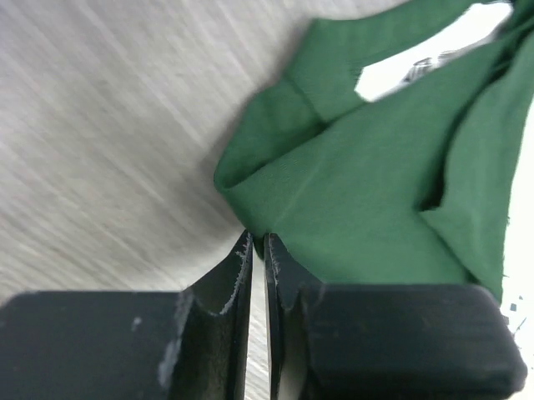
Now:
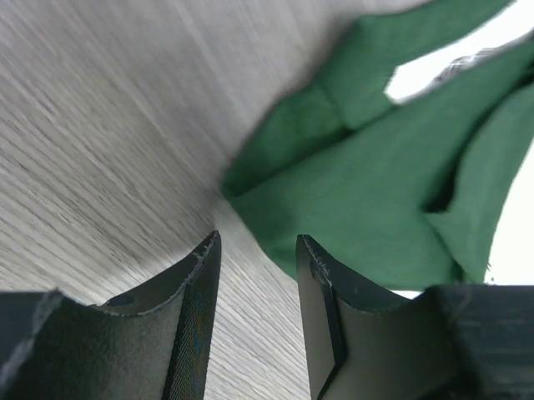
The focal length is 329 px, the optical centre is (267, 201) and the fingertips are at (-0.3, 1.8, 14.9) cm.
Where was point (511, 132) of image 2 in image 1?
[495, 129]
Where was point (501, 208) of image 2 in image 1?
[507, 211]
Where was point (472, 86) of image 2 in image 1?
[442, 85]
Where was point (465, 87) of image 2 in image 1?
[436, 86]
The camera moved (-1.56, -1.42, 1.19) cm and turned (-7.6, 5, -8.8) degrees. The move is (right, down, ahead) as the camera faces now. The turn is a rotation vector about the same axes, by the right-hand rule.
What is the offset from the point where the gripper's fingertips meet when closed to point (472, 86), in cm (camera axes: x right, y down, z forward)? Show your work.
Match in image 1: (442, 85)
Lens distortion: small
Corrected for the turn = (442, 85) rotated by (7.6, -5, 8.8) degrees = (433, 67)
Disparity in x = 433 − 472 = -39 px
Pixels from centre = 433 − 267 = 166 px
Depth = (focal length × move right − pixels from centre × move ahead) ÷ disparity = (329 × (-1.56) − 166 × 1.19) ÷ (-39) = (-513.24 − 197.54) ÷ (-39) = -710.78 ÷ (-39) = 18.2 cm
Right of the camera ≈ 11.5 cm
Down from the camera ≈ -6.5 cm
Offset = (right, down, depth) − fingertips = (11.5, -6.5, 18.2) − (-0.3, 1.8, 14.9) = (11.8, -8.3, 3.3) cm
Between the fingers? no
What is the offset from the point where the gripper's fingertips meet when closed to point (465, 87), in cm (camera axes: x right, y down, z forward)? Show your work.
Match in image 1: (436, 86)
Lens distortion: small
Corrected for the turn = (436, 86) rotated by (7.6, -5, 8.8) degrees = (427, 67)
Disparity in x = 427 − 465 = -38 px
Pixels from centre = 427 − 267 = 160 px
Depth = (focal length × move right − pixels from centre × move ahead) ÷ disparity = (329 × (-1.56) − 160 × 1.19) ÷ (-38) = (-513.24 − 190.4) ÷ (-38) = -703.64 ÷ (-38) = 18.5 cm
Right of the camera ≈ 11.3 cm
Down from the camera ≈ -6.5 cm
Offset = (right, down, depth) − fingertips = (11.3, -6.5, 18.5) − (-0.3, 1.8, 14.9) = (11.6, -8.3, 3.6) cm
Between the fingers? no
